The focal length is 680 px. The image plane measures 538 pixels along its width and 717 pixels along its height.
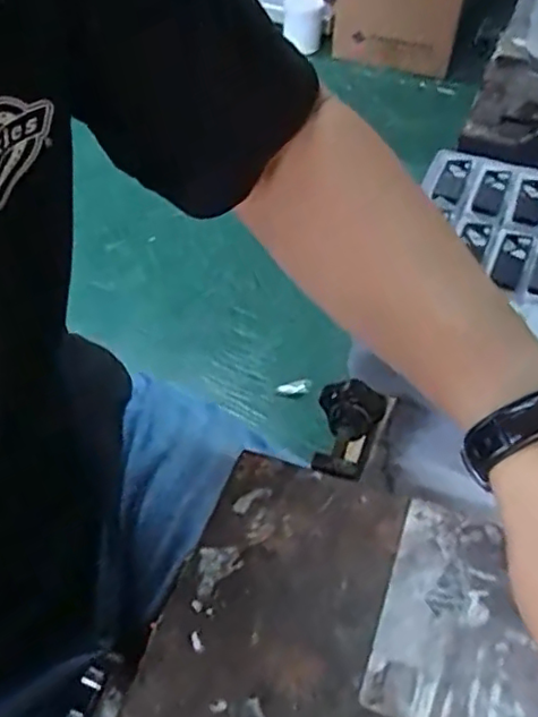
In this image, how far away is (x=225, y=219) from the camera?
4.465 ft

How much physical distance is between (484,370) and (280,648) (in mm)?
149

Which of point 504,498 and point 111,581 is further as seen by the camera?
point 111,581

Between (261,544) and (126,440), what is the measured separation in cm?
18.0

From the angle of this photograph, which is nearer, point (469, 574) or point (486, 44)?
point (469, 574)

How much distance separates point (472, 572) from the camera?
311mm

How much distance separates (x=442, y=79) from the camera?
171.9 centimetres

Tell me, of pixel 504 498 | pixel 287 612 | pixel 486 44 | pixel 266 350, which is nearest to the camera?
pixel 504 498

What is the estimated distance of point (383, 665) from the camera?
28.8cm

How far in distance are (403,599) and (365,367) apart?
190 mm

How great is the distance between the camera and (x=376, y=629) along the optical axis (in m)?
0.298

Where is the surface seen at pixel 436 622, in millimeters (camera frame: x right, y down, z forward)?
(73, 115, 298)

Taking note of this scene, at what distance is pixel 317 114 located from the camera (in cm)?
34.8

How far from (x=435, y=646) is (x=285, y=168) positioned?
0.237m

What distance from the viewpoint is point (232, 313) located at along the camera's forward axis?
1.318m

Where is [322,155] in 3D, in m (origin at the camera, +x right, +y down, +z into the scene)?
(0.027, -0.104, 0.347)

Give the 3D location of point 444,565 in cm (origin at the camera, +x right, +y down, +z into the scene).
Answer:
(8.1, 9.5, 31.4)

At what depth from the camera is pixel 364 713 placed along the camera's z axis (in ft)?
0.906

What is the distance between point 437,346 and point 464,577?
4.17 inches

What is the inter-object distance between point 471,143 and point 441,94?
4.107ft

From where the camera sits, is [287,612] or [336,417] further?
[336,417]

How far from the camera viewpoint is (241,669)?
0.288 m

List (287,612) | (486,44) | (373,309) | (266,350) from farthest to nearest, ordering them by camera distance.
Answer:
(486,44)
(266,350)
(373,309)
(287,612)
